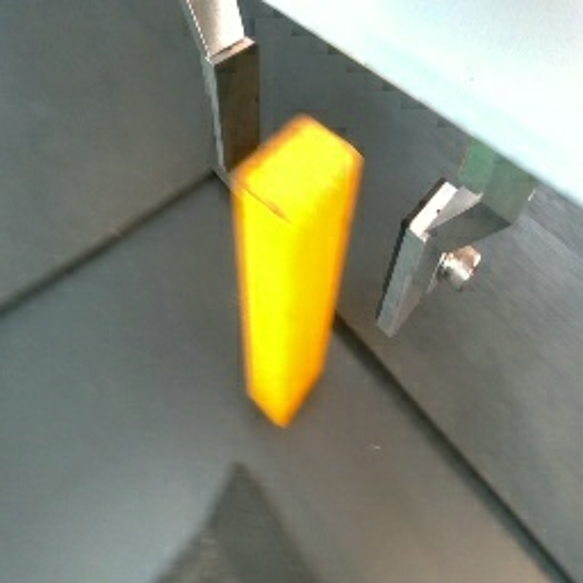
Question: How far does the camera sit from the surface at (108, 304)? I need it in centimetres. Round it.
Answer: Approximately 30 cm.

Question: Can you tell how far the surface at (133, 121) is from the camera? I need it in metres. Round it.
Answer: Its depth is about 0.33 m.

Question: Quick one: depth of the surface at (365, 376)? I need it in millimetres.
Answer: Maybe 277 mm.

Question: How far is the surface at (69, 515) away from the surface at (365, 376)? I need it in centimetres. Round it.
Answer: Estimated: 21 cm.

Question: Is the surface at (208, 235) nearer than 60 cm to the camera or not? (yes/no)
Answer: yes

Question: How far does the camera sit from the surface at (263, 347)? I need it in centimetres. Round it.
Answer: Roughly 20 cm from the viewpoint.

